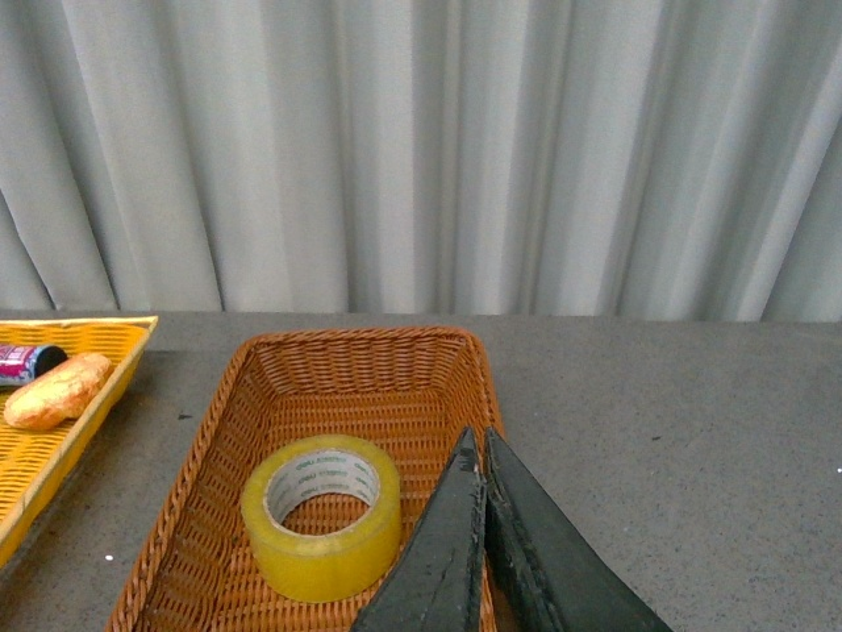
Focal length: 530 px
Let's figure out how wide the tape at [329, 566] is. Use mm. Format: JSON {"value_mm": 101}
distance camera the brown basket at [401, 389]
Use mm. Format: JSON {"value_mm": 548}
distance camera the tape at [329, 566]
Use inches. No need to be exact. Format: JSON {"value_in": 13}
